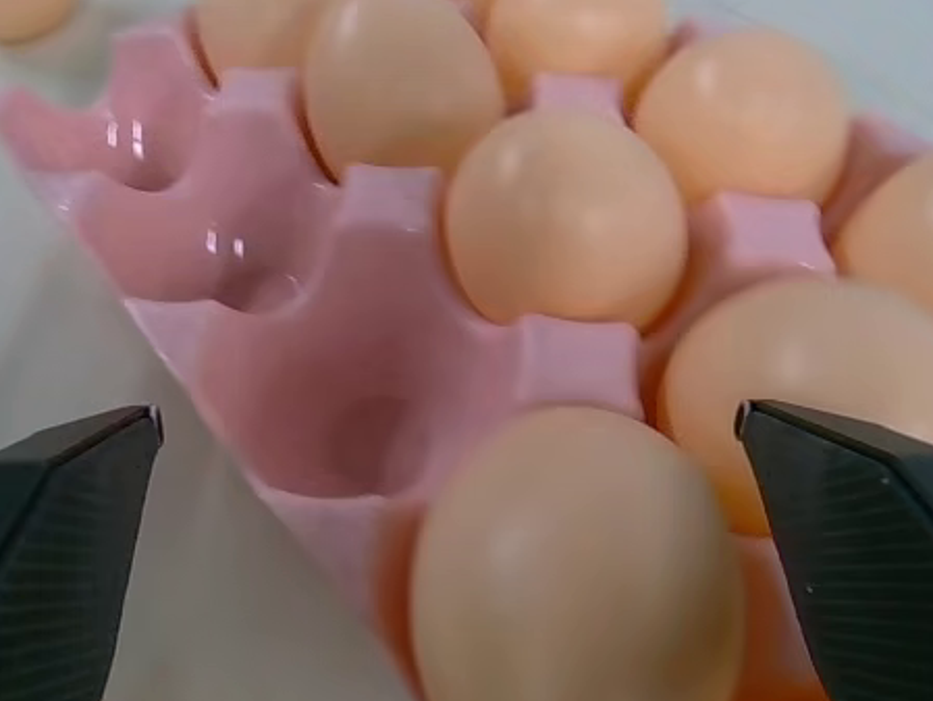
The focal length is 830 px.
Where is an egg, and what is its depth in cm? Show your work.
Pixel: (574, 600)
Edges: (410, 609), (744, 609)
Size in the image = 744 - 410 = 334 px
Actual size: about 3.9 cm
Depth = focal length * actual size / size in the image = 830 * 3.9 / 334 = 9.7 cm
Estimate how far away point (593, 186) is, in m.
0.12
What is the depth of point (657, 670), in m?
0.09
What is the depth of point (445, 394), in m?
0.14
